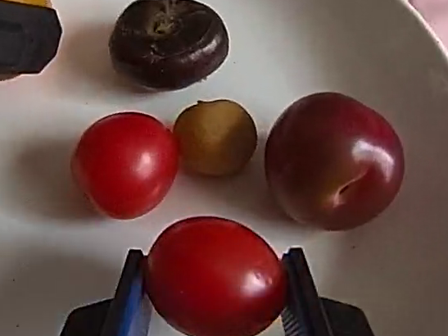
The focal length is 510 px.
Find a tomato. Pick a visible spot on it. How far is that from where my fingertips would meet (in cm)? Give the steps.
Where the fingertips would meet: at (223, 276), depth: about 12.9 cm
Tomato: at (214, 279), depth: about 10.2 cm
Forward = object depth - fingertip depth = 10.2 - 12.9 = -2.7 cm
Right of the fingertips: about -0.2 cm
Down from the fingertips: about -0.7 cm
Distance = sqrt(forward^2 + right^2 + down^2) = sqrt((-2.7)^2 + (-0.2)^2 + (-0.7)^2) = 2.8 cm
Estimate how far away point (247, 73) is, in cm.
18.8
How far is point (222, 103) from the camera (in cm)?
15.4
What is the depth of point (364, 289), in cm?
13.5
